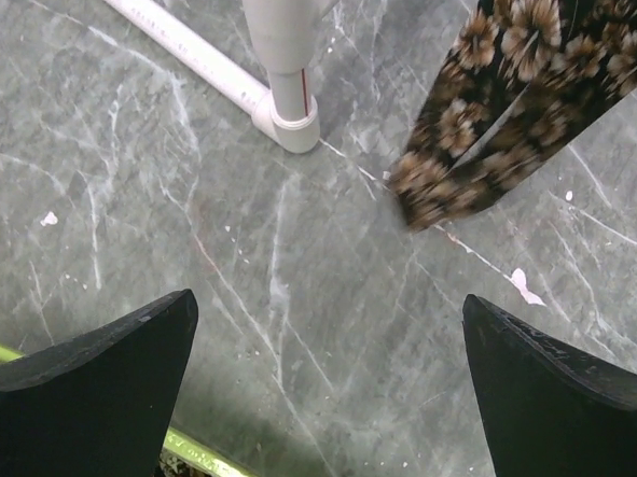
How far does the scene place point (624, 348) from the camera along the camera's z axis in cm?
31.7

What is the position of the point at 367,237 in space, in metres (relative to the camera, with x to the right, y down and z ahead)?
(0.037, -0.001, 0.349)

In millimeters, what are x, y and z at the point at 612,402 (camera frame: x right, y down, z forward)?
(43, 24, 64)

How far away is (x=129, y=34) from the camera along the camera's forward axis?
0.407m

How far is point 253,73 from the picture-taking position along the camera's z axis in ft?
1.280

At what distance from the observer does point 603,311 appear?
0.324m

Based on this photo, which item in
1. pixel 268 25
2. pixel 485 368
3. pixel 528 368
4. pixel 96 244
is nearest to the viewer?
pixel 528 368

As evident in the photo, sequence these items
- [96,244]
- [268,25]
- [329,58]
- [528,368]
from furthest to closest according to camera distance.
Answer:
1. [329,58]
2. [96,244]
3. [268,25]
4. [528,368]

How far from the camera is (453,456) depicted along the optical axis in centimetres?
30.4

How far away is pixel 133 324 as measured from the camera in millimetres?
112

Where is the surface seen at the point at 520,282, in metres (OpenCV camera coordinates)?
(0.149, 0.033, 0.333)

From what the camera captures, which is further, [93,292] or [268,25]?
[93,292]

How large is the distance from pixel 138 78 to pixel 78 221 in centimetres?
12.8

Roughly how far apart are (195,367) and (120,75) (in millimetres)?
247

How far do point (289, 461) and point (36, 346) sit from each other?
0.198 metres

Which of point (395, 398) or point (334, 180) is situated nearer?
point (395, 398)

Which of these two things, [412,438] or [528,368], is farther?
[412,438]

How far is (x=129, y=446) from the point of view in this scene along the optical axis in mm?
107

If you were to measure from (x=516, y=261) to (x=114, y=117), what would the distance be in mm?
335

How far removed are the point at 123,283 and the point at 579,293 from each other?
335 millimetres

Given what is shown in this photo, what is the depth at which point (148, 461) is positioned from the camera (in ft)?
0.384

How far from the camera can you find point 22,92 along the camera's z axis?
1.302 feet

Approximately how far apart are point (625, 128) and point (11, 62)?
0.510 metres
